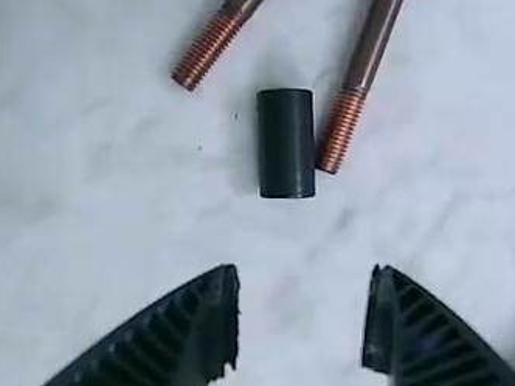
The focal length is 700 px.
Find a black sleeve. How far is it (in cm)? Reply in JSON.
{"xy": [287, 143], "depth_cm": 22.0}
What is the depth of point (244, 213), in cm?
23.1
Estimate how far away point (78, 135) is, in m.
0.220
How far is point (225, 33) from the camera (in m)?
0.222
